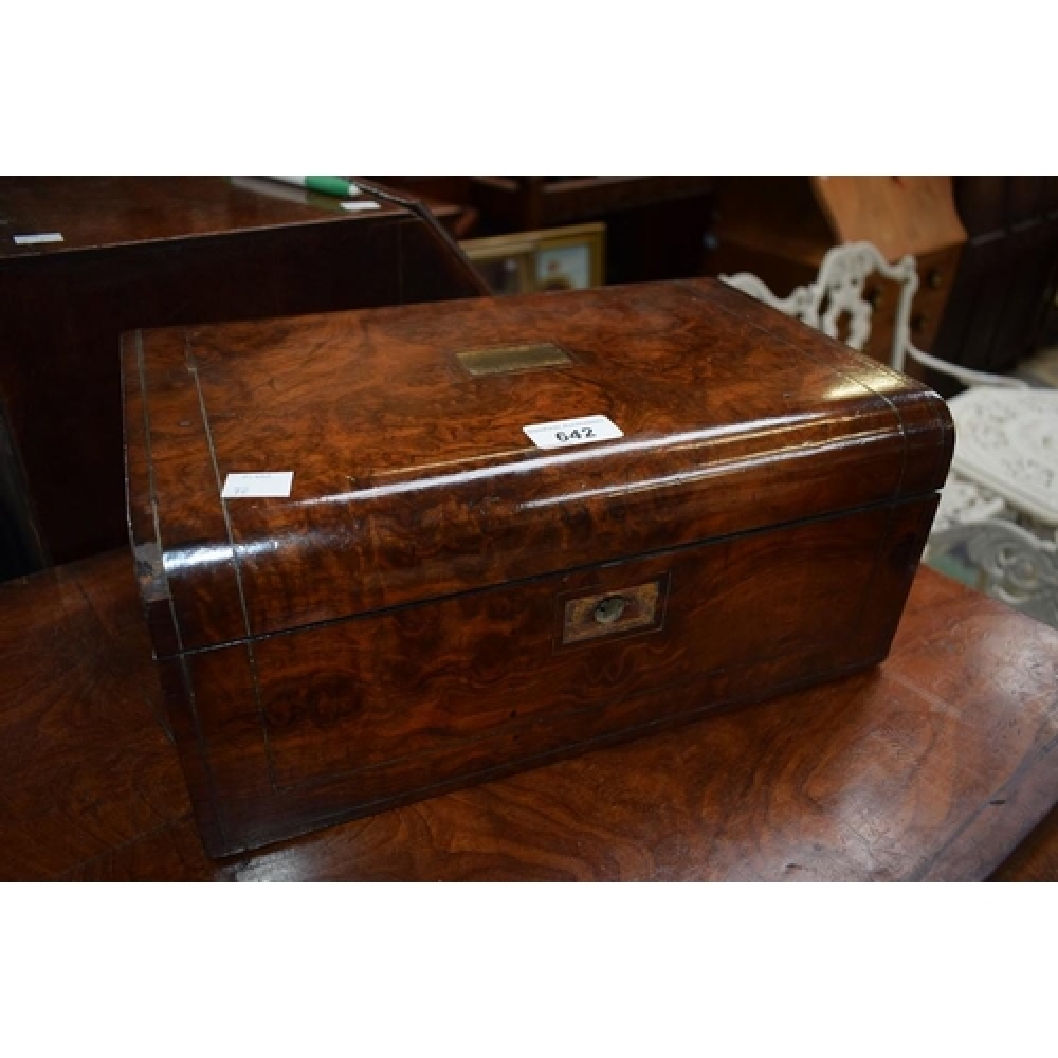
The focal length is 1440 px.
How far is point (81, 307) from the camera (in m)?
0.678
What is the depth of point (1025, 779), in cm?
62.4
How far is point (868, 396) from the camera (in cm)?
61.6
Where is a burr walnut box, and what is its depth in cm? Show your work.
Location: (504, 534)
Edges: (142, 597), (949, 458)
Span in the image = sqrt((949 - 142)**2 + (597 - 458)**2) = 819 px
True span ~ 33.0 cm
Distance from the camera = focal length * true span / span in the image = 1440 * 33.0 / 819 = 58.0 cm
